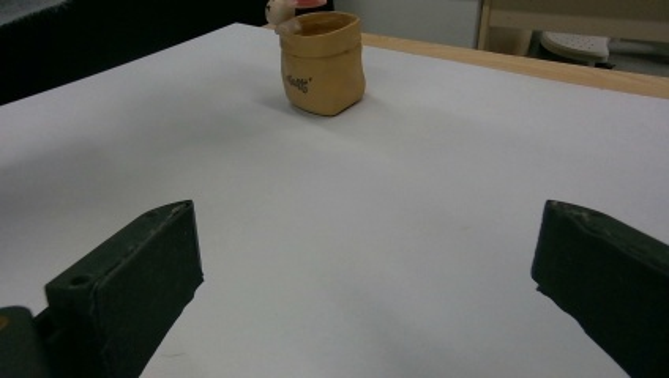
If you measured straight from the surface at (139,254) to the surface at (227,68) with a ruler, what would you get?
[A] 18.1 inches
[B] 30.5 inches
[A] 18.1 inches
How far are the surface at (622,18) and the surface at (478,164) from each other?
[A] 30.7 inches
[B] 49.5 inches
[B] 49.5 inches
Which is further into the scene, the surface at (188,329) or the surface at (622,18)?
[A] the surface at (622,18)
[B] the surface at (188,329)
[A] the surface at (622,18)
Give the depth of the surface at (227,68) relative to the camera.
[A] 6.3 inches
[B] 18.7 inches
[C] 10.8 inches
[B] 18.7 inches
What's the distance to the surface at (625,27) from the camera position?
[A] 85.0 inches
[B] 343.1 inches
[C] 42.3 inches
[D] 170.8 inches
[C] 42.3 inches
